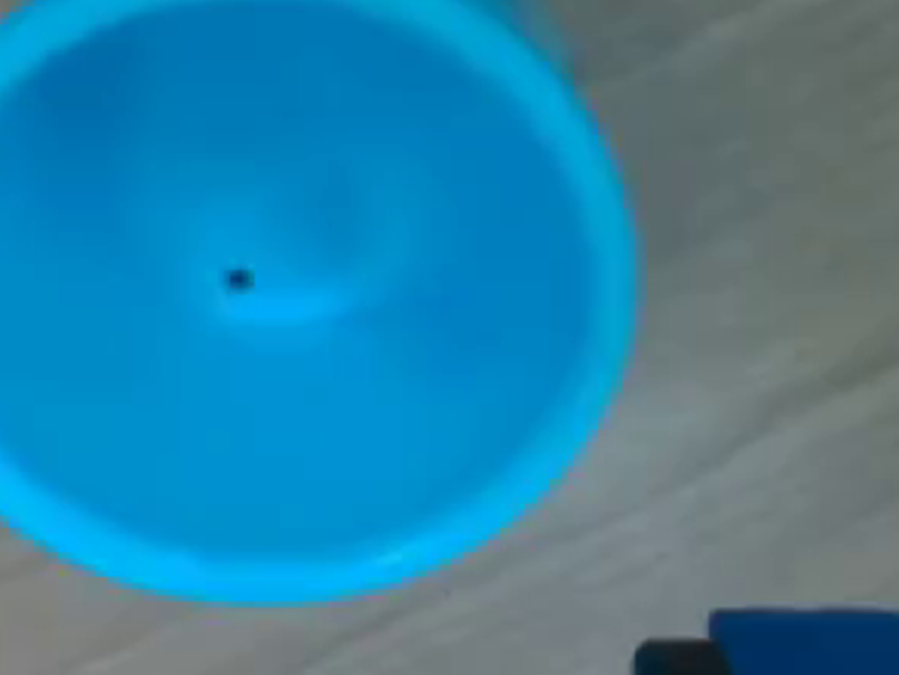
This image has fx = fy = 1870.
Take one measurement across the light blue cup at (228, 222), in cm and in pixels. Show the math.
True span ≈ 9.8 cm
Edges: (20, 14), (521, 515)
Span in the image = √((521 − 20)² + (515 − 14)²) = 709 px
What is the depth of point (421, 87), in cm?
31.0
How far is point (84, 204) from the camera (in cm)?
30.6
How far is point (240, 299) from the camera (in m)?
0.324
